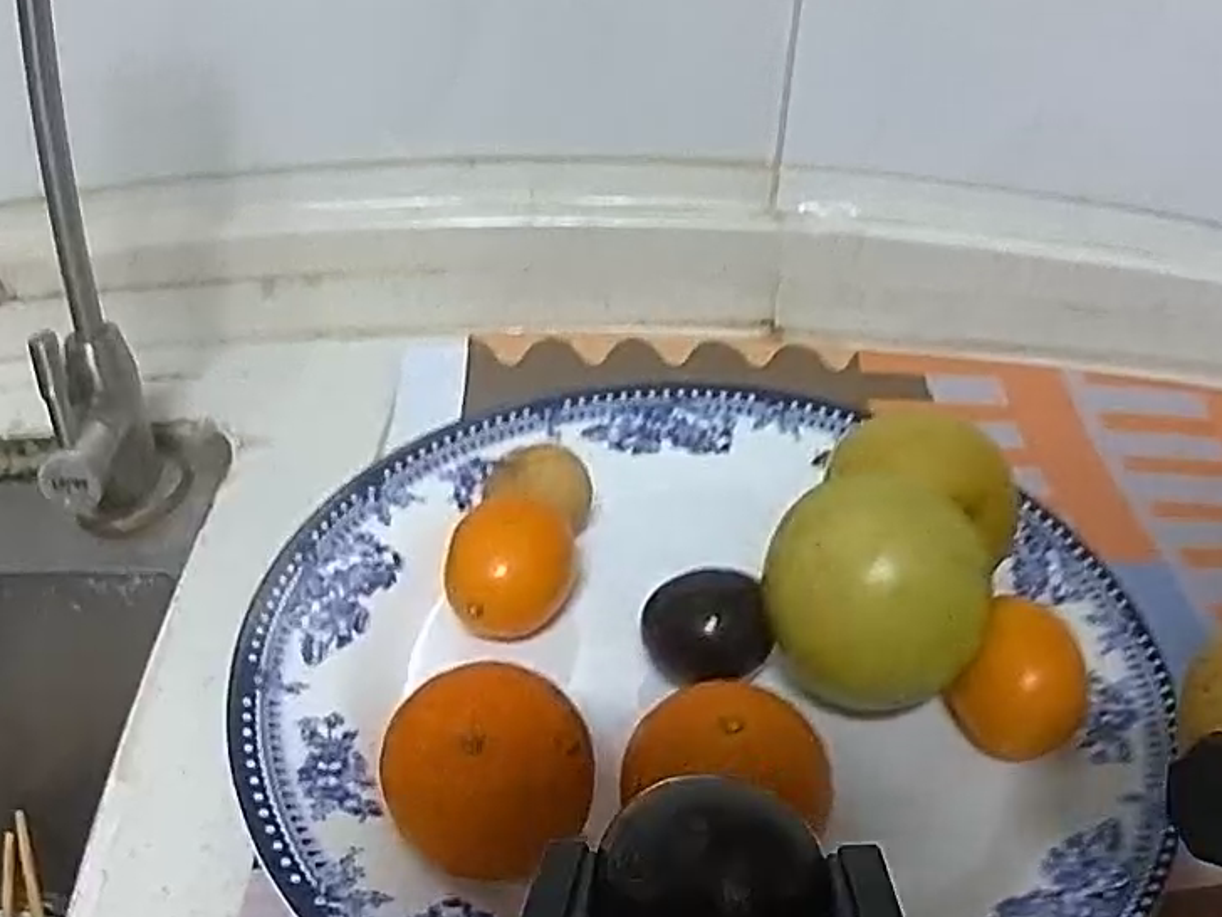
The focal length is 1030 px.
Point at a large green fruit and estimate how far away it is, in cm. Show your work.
Location: (875, 581)
Edge pixels: (877, 472), (877, 712)
Span in the image = 712 - 472 = 240 px
True span ≈ 5.0 cm
Distance = focal length * true span / span in the image = 1030 * 5.0 / 240 = 21.5 cm
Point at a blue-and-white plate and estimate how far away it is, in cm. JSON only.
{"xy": [1024, 869], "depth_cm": 20.1}
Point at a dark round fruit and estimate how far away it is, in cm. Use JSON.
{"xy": [707, 884], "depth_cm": 10.8}
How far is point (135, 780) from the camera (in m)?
0.207
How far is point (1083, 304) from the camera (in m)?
0.380
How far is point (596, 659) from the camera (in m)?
0.243
